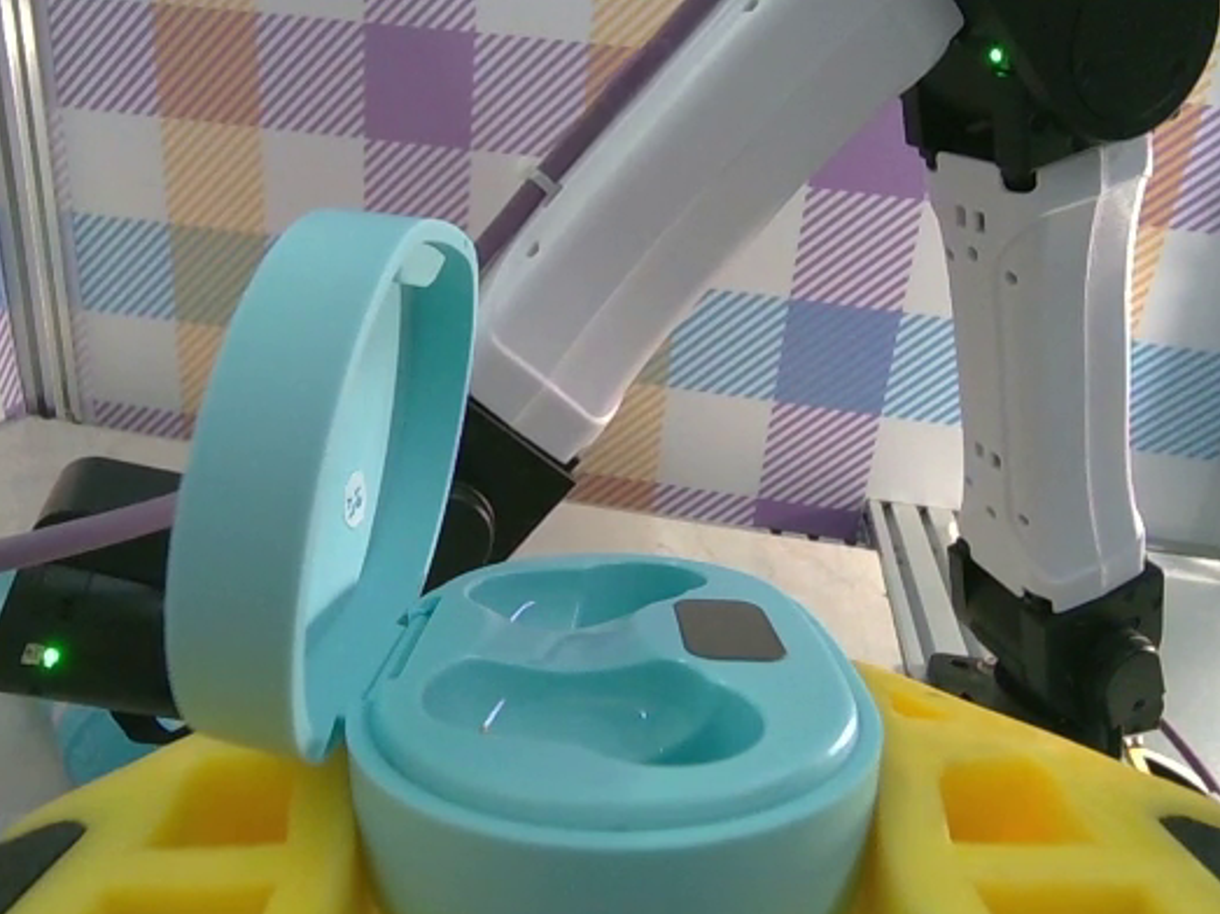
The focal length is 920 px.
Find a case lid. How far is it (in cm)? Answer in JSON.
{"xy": [330, 420], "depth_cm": 4.9}
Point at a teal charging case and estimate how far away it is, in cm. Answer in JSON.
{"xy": [626, 730], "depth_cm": 6.2}
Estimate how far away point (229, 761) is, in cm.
6.4
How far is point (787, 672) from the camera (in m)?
0.066
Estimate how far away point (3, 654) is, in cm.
25.0
